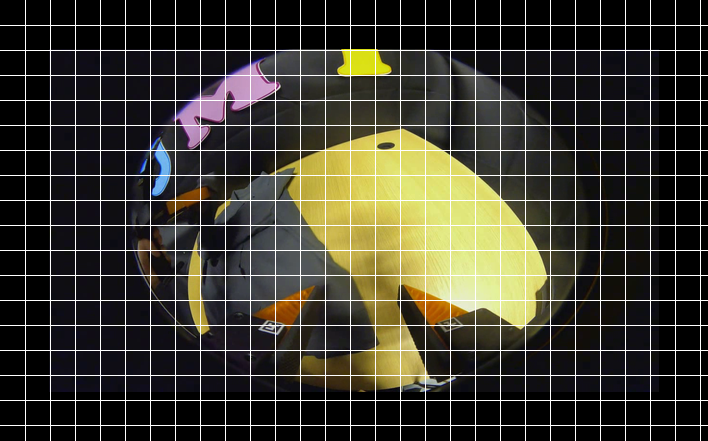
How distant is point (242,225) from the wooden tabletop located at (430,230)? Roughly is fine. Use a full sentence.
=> The segment joining the wooden tabletop located at (430,230) and point (242,225) has a length of 44 centimetres.
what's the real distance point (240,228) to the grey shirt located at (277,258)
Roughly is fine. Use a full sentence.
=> distance from point (240,228) to the grey shirt located at (277,258) is roughly 19 centimetres
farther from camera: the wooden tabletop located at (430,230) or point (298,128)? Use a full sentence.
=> Between the wooden tabletop located at (430,230) and point (298,128), the more distant from the lens is point (298,128).
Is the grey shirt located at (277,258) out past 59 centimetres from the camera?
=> No.
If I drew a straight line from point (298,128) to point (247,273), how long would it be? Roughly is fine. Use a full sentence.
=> Taking depth into account, point (298,128) and point (247,273) are 48 centimetres apart.
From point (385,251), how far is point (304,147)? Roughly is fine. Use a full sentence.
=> The distance from point (385,251) to point (304,147) is 49 centimetres.
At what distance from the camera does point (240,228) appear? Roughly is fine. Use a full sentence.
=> The distance from the camera to point (240,228) is 33 centimetres.
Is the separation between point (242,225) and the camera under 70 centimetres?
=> Yes.
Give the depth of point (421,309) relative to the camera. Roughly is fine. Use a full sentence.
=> The distance from the camera to point (421,309) is 9 centimetres.
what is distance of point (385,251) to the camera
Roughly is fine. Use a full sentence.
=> Point (385,251) appears at a camera distance of 22 centimetres.
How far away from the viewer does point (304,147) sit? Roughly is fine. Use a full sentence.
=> Relative to the camera, point (304,147) sits at a depth of 46 centimetres.
